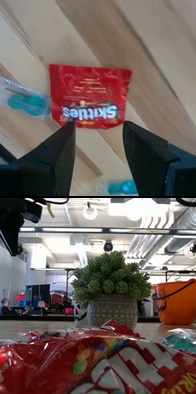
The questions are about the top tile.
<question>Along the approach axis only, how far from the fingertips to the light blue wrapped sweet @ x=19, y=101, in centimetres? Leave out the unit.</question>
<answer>9.7</answer>
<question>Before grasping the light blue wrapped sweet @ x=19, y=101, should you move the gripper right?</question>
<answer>no</answer>
